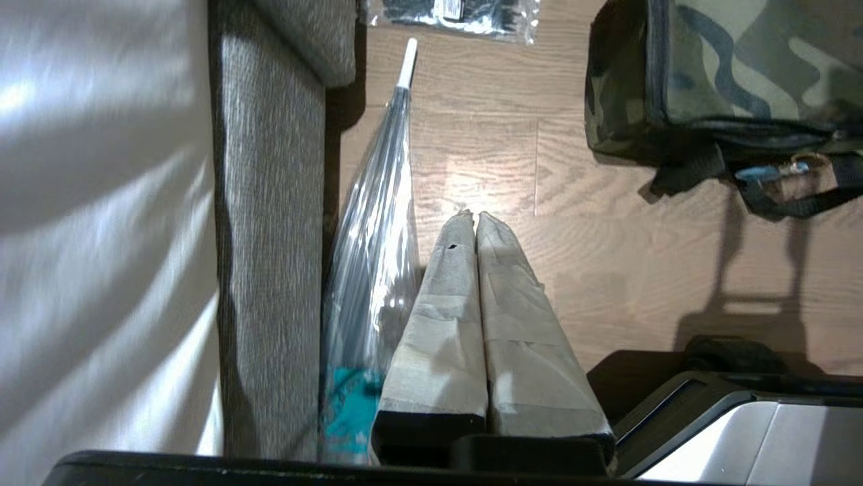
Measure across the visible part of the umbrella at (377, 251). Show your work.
Real size: about 10.7 cm
Edge pixels: (335, 243), (418, 259)
Size in pixels = sqrt((418 - 335)^2 + (259 - 243)^2) = 85 px
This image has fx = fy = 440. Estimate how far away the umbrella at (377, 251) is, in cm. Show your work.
Distance from the camera = focal length * real size / size in pixels = 440 * 10.7 / 85 = 55.4 cm
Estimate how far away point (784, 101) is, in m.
0.407
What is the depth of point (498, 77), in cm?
58.9
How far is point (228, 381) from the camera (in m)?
0.285
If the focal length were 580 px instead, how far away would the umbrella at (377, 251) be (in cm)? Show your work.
Distance from the camera = focal length * real size / size in pixels = 580 * 10.7 / 85 = 73.0 cm
